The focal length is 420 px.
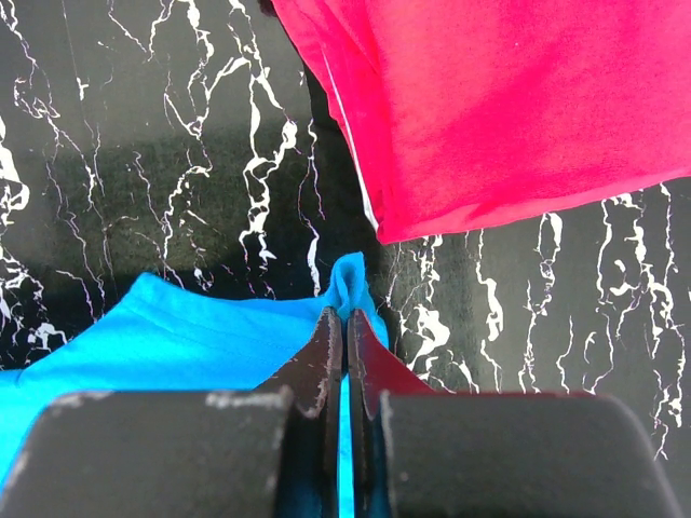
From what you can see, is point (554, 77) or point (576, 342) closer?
point (554, 77)

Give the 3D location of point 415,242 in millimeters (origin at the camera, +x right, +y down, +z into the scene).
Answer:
(53, -17, 341)

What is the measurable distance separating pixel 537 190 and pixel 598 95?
0.053 metres

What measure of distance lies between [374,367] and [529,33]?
0.647ft

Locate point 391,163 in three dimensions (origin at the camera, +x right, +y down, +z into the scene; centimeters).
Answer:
(2.5, -6.0, 25.4)

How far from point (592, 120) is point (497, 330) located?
0.634 feet

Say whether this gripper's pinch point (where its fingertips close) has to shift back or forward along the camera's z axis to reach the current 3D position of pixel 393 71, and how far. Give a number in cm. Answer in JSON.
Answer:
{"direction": "forward", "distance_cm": 8.4}

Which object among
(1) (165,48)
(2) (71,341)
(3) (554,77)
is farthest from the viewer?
(2) (71,341)

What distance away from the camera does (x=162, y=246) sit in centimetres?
33.5

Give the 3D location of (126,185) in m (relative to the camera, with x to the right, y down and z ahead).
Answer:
(-0.174, -0.061, 0.328)

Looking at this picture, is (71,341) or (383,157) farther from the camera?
(71,341)

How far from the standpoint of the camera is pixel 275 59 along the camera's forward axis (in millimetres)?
318

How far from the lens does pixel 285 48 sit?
31.8cm

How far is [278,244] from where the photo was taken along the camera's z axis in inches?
13.28

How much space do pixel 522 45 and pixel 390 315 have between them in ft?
0.698

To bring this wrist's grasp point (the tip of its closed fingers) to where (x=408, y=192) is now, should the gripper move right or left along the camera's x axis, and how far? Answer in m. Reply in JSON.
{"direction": "right", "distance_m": 0.036}

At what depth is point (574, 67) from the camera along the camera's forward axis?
0.205 metres

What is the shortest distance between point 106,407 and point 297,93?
1.056 ft

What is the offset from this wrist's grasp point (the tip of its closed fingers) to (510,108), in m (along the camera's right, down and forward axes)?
(0.085, -0.100, 0.068)

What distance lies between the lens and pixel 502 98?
0.717 feet

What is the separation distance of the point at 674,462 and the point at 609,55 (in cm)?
36.7

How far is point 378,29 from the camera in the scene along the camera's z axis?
0.225 metres

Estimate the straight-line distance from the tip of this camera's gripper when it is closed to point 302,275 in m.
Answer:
0.196

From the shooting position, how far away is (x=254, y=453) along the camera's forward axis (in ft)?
0.104

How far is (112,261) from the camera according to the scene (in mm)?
335

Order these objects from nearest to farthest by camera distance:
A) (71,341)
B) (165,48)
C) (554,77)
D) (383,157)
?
(554,77) < (383,157) < (165,48) < (71,341)
